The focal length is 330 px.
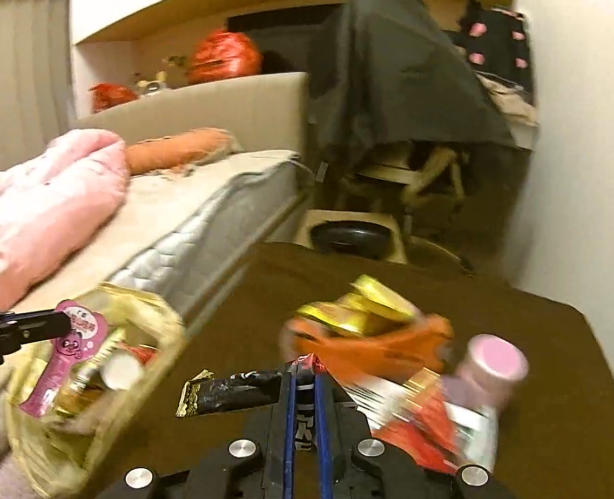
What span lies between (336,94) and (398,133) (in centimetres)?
26.6

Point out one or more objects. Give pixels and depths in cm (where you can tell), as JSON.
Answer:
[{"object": "pink blanket", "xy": [22, 212]}, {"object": "brown table", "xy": [546, 370], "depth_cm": 29.8}, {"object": "black snack wrapper", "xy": [233, 388], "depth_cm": 12.4}, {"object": "bag", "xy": [98, 407], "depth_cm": 25.3}, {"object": "pink-capped bottle", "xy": [492, 370], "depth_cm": 22.3}]

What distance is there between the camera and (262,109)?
1.282 metres

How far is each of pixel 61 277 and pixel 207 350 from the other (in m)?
0.369

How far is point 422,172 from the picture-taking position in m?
1.028

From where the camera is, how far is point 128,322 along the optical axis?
1.308 ft

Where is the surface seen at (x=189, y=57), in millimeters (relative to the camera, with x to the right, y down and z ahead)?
(-746, -1282, 1828)

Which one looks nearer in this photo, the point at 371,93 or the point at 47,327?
the point at 47,327

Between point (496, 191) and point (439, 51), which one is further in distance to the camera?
point (496, 191)

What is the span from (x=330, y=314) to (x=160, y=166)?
1077 millimetres

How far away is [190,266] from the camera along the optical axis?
0.634 metres

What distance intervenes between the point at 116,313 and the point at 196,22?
2118mm

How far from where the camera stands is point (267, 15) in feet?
5.743

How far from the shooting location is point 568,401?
25.4cm

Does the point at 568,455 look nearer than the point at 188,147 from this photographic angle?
Yes

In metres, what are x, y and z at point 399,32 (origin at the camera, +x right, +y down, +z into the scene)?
(0.268, -0.659, 0.815)

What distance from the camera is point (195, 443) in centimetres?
22.4

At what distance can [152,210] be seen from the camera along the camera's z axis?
2.449 ft
